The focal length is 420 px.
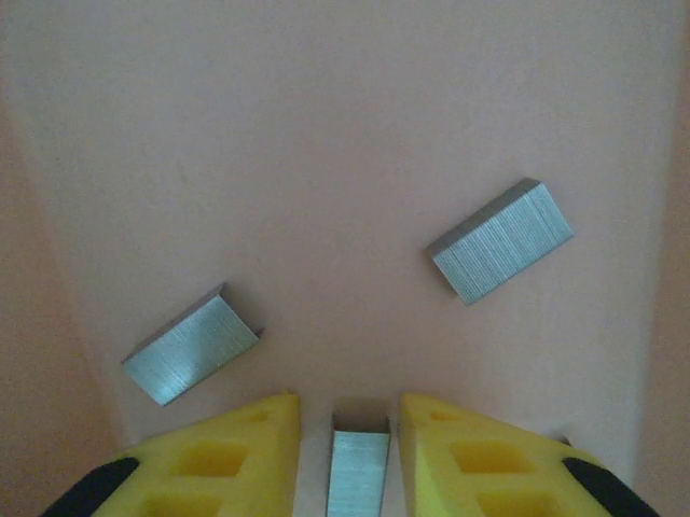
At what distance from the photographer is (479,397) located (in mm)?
91

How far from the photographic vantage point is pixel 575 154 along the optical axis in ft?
0.250

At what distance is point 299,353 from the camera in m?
0.087

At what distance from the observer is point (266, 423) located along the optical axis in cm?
7.5

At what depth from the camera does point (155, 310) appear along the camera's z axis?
0.273 ft

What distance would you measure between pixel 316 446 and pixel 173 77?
0.262 ft

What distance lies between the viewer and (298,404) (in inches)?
3.44

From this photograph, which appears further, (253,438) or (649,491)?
(649,491)

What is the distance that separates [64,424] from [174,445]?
0.027 meters

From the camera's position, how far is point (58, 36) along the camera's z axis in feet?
0.226

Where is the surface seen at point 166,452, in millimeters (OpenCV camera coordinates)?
(-28, 31, 65)

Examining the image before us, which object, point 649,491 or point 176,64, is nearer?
point 176,64

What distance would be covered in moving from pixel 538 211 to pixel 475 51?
0.097 feet

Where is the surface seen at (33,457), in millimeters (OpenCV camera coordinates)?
(-54, 35, 71)

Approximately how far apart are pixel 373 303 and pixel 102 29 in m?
0.067

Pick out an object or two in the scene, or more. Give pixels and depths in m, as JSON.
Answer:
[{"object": "pink tray", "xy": [325, 129], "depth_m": 0.074}, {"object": "staples", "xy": [358, 469], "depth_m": 0.090}]

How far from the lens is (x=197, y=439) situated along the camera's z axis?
7.0cm
